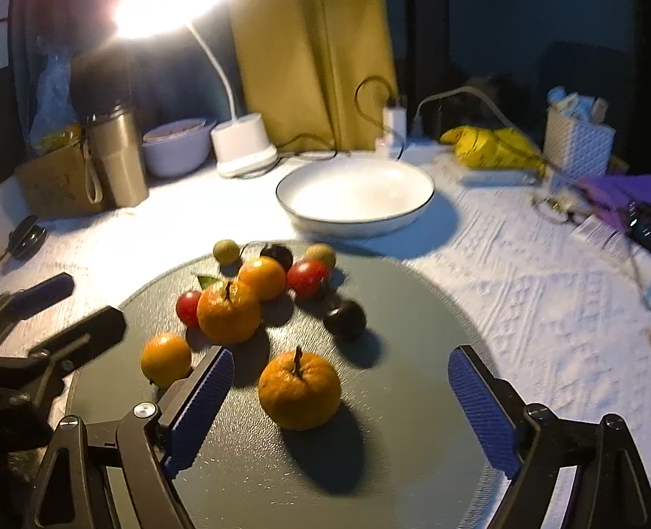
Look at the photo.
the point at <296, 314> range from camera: 234 millimetres.
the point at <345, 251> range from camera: 291 millimetres.
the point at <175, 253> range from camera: 310 millimetres.
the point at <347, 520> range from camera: 115 millimetres.
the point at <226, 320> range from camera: 189 millimetres.
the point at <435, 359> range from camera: 192 millimetres.
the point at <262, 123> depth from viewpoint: 476 millimetres.
